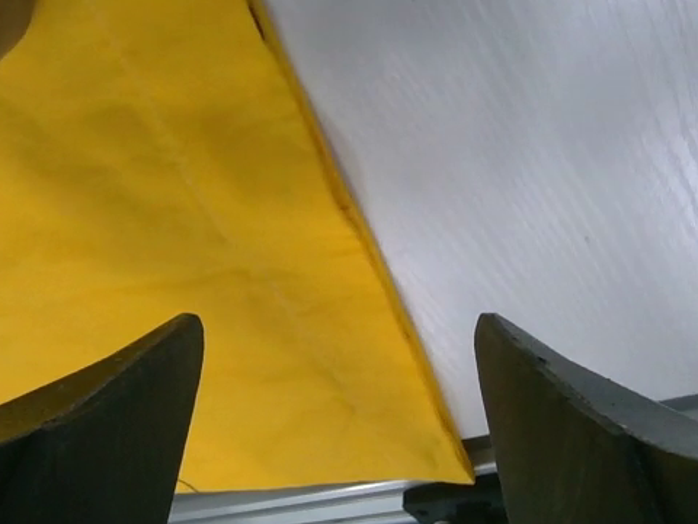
Question: How much distance separates the camera from the spot at <306, 272>? Reply in plain English.
Answer: That's 0.208 m.

Question: Give an estimate of the distance between the spot at <98, 481> and the spot at <591, 51>. Reply in plain English.
Answer: Best guess: 0.141 m.

Question: what's the real distance the spot at <247, 499> to the spot at <119, 67>
Reply in plain English.
Answer: Just about 0.316 m.

Question: At what distance from the camera does the spot at <247, 499> appear? Reply in plain English.
Answer: The spot at <247, 499> sits about 0.387 m away.

Question: Depth of the spot at <458, 265> from the viewer? Reply in plain English.
Answer: 0.200 m or so.

Question: What depth would a depth sensor at the camera report for the spot at <98, 481>? Reply in plain English.
Answer: The depth is 0.087 m.

